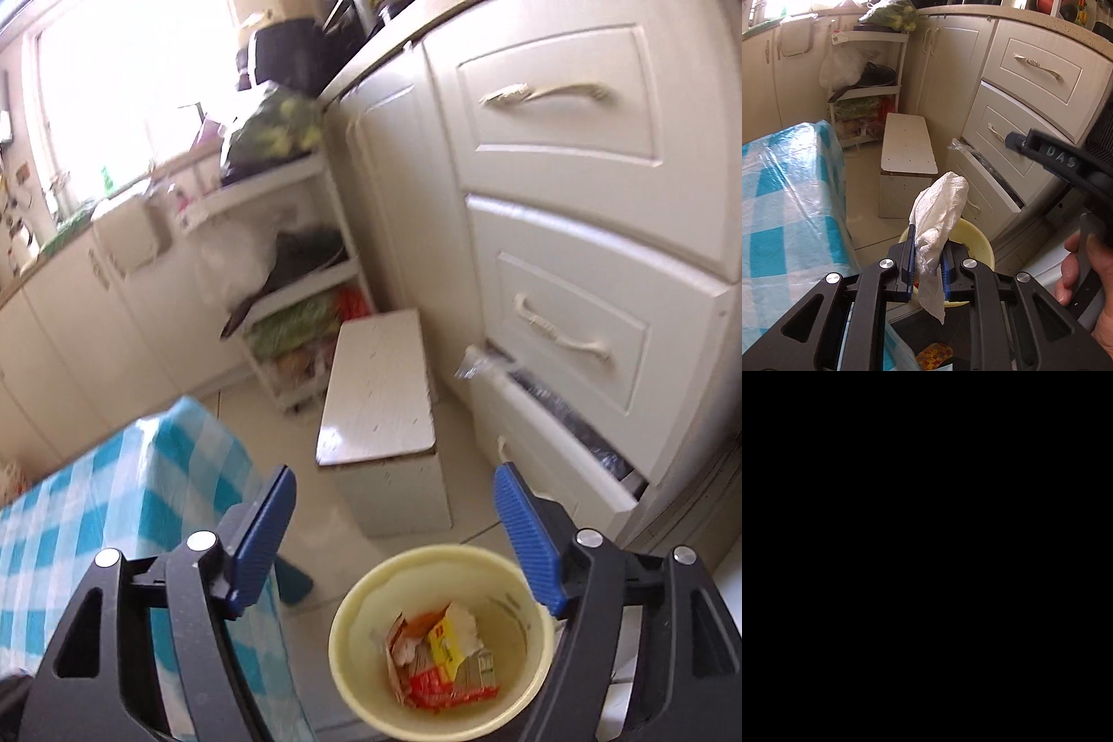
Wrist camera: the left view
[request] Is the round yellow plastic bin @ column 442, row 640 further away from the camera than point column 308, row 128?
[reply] no
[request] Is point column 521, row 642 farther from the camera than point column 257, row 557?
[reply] yes
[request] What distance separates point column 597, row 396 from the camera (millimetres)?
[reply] 300
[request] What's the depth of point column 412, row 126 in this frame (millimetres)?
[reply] 409
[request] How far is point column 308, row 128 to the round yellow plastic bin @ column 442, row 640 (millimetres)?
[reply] 899
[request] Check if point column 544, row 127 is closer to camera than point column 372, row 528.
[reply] yes
